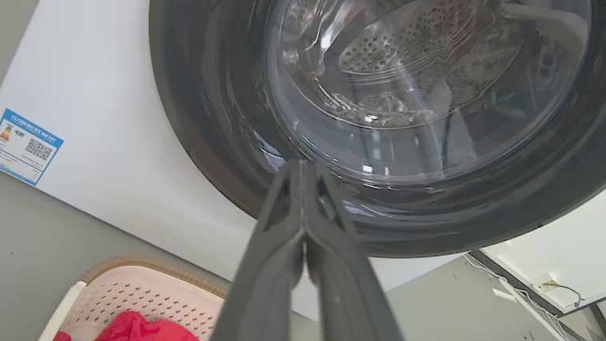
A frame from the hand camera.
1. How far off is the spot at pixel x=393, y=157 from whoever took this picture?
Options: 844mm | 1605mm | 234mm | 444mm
444mm
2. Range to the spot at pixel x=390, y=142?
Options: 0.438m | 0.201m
0.438m
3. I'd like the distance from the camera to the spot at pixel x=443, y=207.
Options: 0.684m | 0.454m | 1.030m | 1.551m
0.454m
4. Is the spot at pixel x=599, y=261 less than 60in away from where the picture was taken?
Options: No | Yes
Yes
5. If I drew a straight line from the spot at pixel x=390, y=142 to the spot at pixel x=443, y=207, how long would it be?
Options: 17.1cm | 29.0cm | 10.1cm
10.1cm
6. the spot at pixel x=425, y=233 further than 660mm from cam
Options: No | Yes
No
